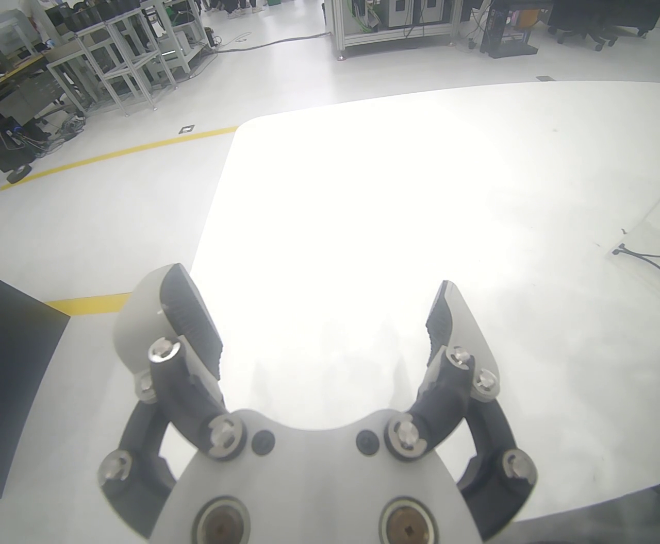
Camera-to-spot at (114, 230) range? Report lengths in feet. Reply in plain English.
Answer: In camera coordinates, the spot at (114, 230) has a depth of 5.0 feet.
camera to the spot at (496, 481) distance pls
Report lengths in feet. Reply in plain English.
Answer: The spot at (496, 481) has a depth from the camera of 0.2 feet.
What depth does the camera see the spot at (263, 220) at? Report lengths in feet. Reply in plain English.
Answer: The spot at (263, 220) is at a depth of 1.0 feet.
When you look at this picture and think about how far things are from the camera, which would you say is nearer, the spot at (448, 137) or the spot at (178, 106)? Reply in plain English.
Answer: Of the two, the spot at (448, 137) and the spot at (178, 106), the one nearest the camera is the spot at (448, 137).
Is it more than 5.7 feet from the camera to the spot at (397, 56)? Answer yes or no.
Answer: Yes
